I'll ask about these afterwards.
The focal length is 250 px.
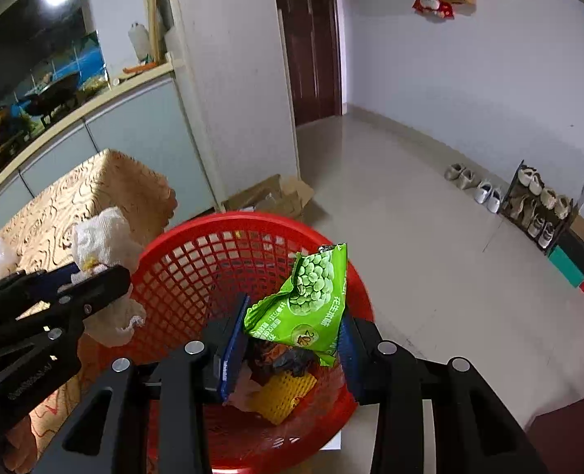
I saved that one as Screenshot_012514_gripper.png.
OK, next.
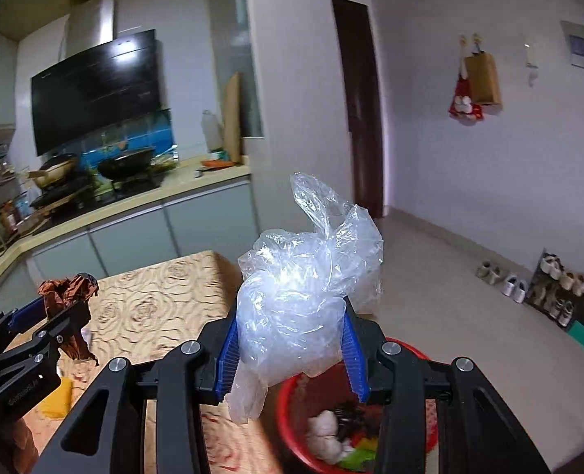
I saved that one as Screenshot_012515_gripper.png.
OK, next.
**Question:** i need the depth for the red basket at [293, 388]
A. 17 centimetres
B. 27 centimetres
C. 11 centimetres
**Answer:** B

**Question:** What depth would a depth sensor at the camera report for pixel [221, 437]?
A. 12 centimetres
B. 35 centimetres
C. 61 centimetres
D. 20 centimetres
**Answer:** D

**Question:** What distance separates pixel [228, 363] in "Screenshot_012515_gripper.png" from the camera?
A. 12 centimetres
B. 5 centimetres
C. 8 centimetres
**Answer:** C

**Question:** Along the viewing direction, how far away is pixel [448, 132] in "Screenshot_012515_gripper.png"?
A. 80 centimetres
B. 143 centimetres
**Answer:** B

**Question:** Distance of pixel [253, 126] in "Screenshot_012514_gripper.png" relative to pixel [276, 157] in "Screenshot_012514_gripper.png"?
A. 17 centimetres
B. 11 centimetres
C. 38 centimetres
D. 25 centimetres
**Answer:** A

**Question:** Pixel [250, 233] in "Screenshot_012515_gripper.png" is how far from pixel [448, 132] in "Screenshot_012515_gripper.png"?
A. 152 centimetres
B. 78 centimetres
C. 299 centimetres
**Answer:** A

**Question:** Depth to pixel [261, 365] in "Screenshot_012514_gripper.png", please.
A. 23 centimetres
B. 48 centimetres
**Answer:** A

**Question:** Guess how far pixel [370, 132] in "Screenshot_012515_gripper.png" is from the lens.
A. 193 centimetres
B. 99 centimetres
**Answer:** A

